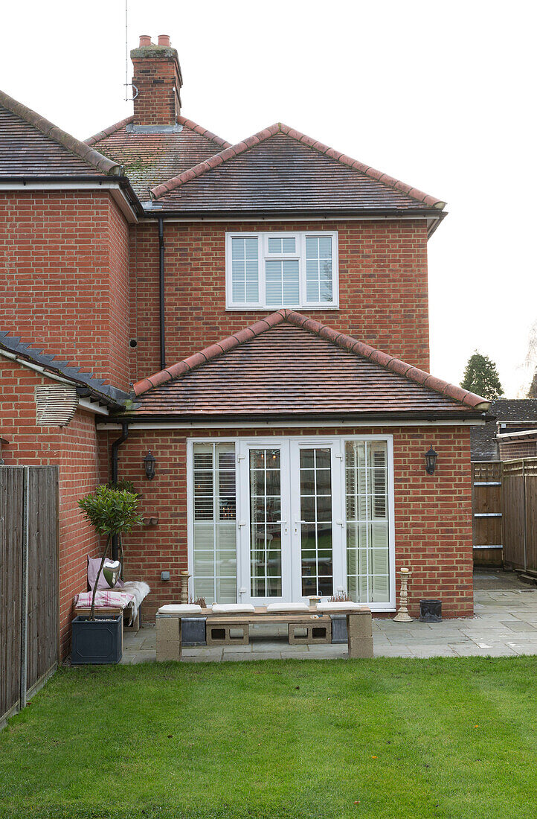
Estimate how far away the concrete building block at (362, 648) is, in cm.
811.7
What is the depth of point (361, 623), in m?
8.141
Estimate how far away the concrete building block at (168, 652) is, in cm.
808.6
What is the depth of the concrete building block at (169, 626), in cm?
807.8
